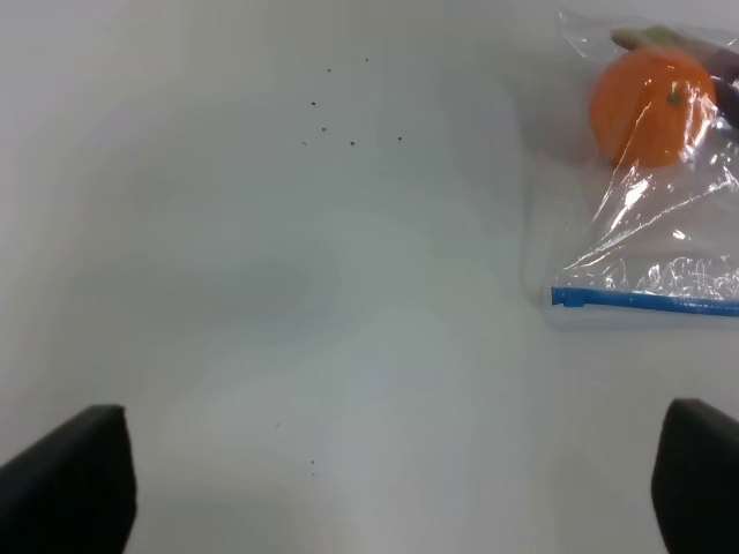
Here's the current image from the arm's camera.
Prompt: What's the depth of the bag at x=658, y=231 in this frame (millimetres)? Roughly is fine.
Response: Around 484 mm

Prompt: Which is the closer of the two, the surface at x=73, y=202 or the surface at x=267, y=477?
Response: The surface at x=267, y=477

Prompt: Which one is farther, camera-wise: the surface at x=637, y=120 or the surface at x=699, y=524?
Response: The surface at x=637, y=120

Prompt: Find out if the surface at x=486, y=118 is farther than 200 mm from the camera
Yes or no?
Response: Yes

